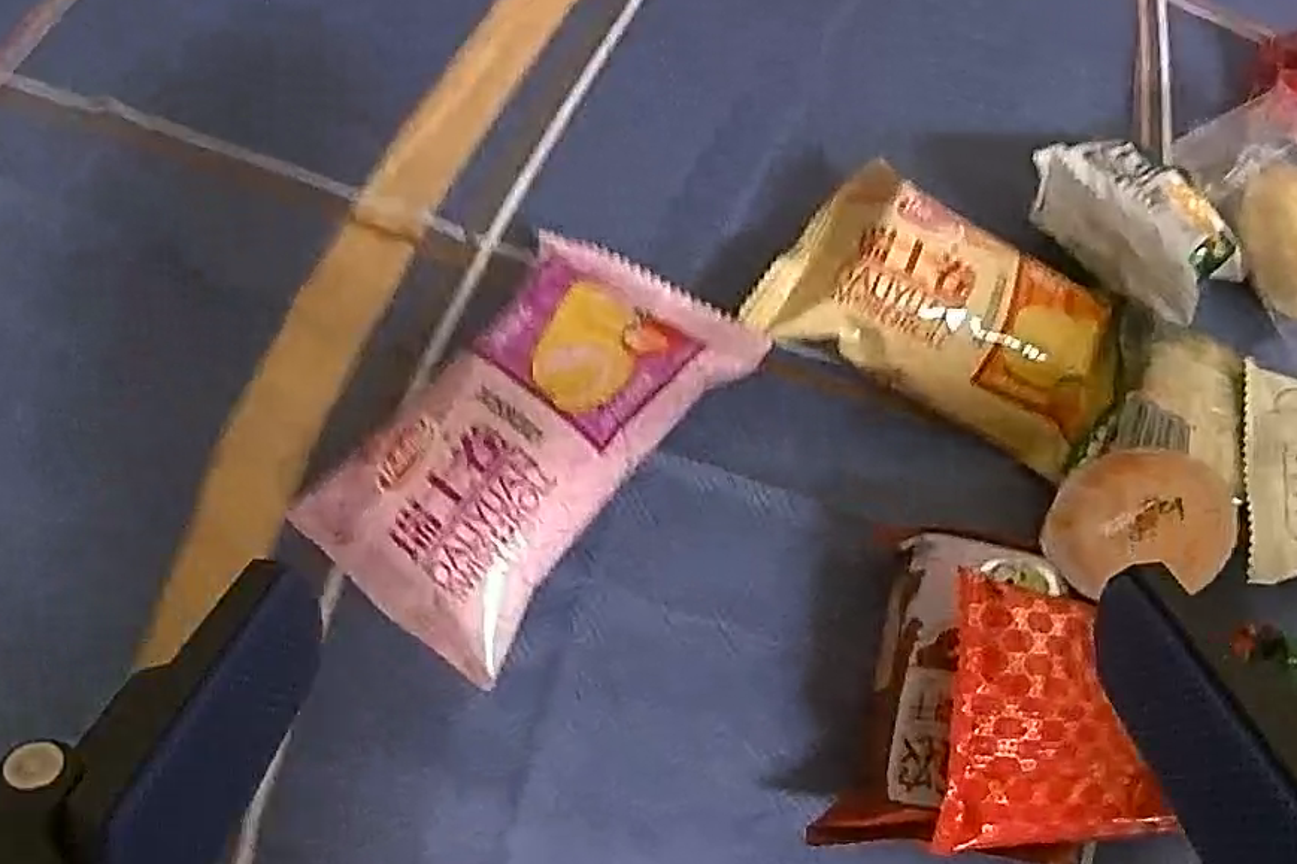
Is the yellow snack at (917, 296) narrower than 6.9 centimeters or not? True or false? True.
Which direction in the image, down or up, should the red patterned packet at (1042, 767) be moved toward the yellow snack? Up.
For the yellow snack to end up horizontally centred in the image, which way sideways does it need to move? Left.
